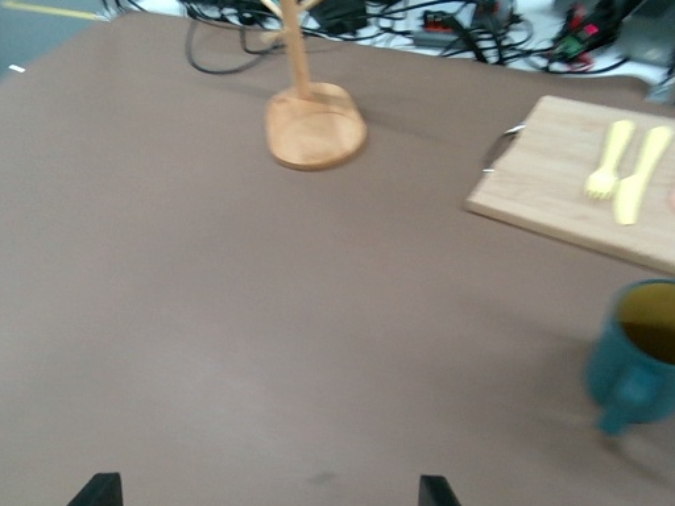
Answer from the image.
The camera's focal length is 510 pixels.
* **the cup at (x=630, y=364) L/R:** Right.
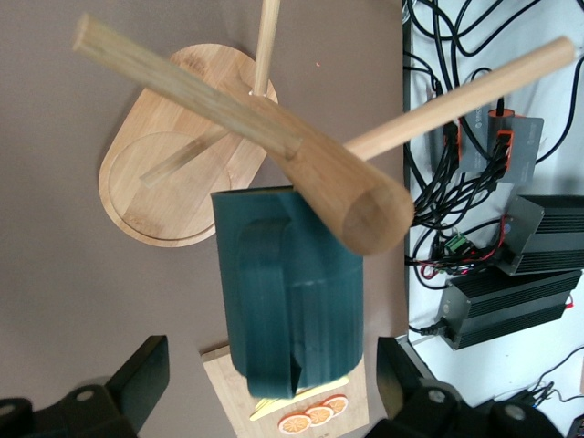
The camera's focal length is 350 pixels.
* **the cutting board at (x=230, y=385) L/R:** Left.
